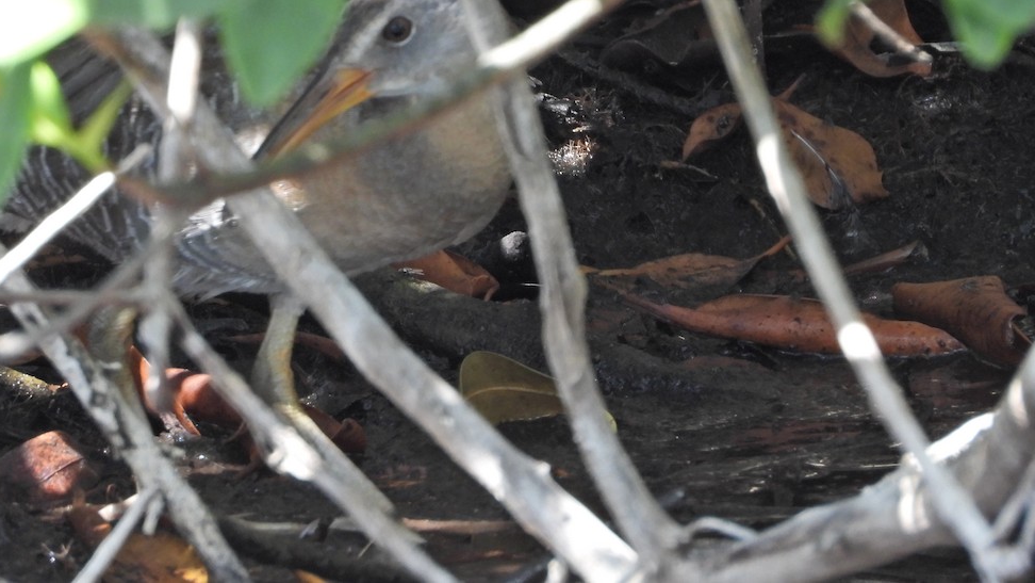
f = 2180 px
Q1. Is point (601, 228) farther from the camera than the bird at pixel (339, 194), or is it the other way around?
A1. point (601, 228)

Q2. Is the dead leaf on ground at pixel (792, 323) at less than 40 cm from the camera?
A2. No.

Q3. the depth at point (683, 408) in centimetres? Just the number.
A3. 72.6

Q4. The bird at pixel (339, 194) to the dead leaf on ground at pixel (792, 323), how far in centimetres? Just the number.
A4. 16.6

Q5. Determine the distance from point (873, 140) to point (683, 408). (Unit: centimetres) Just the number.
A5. 16.7

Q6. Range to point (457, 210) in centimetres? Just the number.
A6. 73.0

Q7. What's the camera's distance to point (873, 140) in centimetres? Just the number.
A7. 83.7

